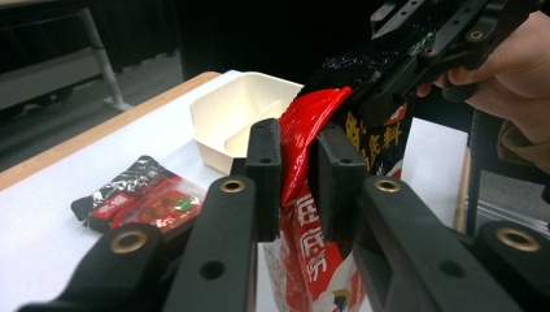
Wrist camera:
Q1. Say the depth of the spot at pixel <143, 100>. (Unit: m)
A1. 1.892

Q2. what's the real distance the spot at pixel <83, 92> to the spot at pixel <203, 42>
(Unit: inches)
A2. 44.9

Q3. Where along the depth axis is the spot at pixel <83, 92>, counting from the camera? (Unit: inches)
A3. 78.8

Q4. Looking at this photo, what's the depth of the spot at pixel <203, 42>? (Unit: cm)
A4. 146.2

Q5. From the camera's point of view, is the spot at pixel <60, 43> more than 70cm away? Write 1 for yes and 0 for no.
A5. 1

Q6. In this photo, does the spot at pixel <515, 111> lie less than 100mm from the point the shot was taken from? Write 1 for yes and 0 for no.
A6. 0

